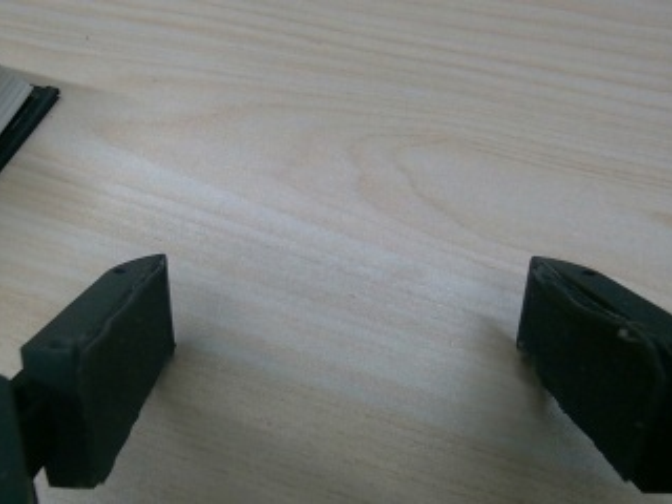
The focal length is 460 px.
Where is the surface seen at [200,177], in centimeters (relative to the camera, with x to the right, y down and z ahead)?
(-3.7, -2.0, 12.2)

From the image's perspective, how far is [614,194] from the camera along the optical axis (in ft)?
0.41

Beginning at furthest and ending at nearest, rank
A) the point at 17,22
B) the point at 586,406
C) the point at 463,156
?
the point at 17,22 > the point at 463,156 > the point at 586,406

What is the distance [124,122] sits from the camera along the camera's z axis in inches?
5.14

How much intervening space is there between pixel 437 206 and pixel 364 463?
0.07 metres

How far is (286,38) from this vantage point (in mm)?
152

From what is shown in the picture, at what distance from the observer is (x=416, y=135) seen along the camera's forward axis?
133mm

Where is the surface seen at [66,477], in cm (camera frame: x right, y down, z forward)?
(-3.7, 3.1, 5.9)

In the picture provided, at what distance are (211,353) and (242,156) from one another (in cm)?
5.6

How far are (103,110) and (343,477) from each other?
121 mm

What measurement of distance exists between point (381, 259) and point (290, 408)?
4.1 cm

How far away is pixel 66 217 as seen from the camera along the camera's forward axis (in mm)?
114

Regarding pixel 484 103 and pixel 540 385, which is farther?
pixel 484 103

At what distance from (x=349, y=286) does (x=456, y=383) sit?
0.03m

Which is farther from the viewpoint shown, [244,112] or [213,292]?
[244,112]

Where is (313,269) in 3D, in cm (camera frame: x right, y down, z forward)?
(-0.6, 0.4, 11.1)

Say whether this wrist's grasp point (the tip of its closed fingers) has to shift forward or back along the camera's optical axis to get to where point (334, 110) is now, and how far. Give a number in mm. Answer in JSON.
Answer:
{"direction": "forward", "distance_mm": 24}

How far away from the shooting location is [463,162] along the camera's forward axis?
0.13 m

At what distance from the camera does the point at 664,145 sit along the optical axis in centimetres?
13.5

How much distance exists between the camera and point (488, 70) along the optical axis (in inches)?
5.83

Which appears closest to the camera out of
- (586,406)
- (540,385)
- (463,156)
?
(586,406)

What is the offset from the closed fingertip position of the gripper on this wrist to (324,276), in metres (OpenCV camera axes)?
(-0.004, -0.001, -0.003)

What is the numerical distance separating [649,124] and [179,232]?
13.8 centimetres

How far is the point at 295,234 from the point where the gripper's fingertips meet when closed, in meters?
0.02

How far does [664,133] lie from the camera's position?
13.8 centimetres

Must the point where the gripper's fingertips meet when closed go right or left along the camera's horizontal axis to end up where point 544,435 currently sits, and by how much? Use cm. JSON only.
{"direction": "right", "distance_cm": 4.1}
